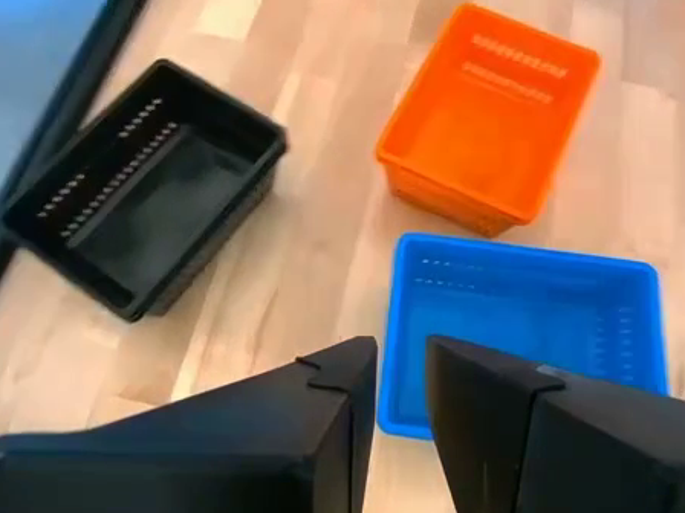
The distance from the gripper fingertips to the black basket near x=149, y=183 is what? Reply in plain English. Answer: Distance from the fingertips to the black basket near x=149, y=183: 323 millimetres.
